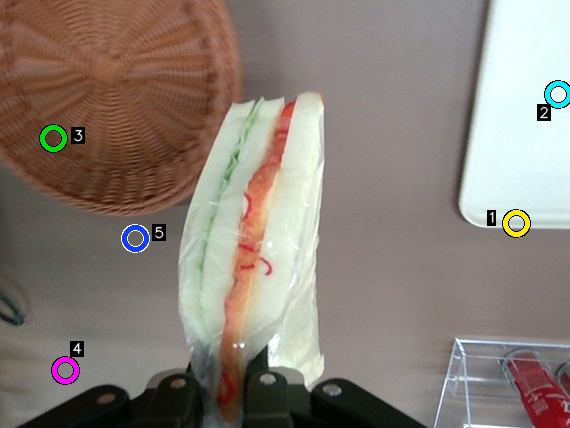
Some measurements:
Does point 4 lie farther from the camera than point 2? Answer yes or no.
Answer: yes
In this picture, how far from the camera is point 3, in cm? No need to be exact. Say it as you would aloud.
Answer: forty-five centimetres
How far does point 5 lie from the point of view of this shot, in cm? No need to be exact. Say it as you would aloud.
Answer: fifty-two centimetres
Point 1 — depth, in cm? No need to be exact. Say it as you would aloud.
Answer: forty-six centimetres
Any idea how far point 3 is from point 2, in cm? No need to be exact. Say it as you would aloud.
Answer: fifty-four centimetres
